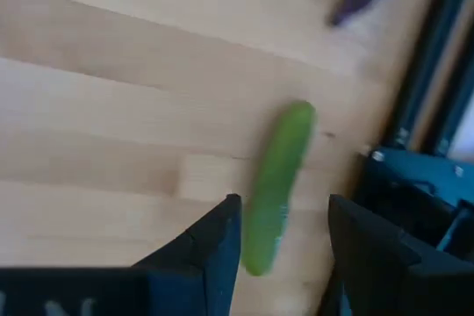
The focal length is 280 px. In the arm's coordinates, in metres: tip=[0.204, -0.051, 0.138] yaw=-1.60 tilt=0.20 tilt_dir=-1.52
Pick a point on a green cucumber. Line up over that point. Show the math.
Green cucumber: pixel (269, 206)
Spot straight below the gripper: (237, 121)
Offset right in the image ≈ 0.021 m
Offset up in the image ≈ -0.067 m
Image right, in the arm's axes = (cos(yaw), sin(yaw)) = (cos(-1.60), sin(-1.60)) = (-0.029, -1.000)
Image up, in the arm's axes = (-sin(yaw), cos(yaw)) = (1.000, -0.029)
Move = offset right * image right + offset up * image up = 0.021 * (-0.029, -1.000) + (-0.067) * (1.000, -0.029) = (-0.068, -0.019) m
Goal = tip + move = (0.204, -0.051) + (-0.068, -0.019) = (0.136, -0.070) m
Distance to move = sqrt((-0.068)^2 + (-0.019)^2) = 0.071 m
Lined up to begin with (within 0.02 m)? 0.071 >= 0.02, so no
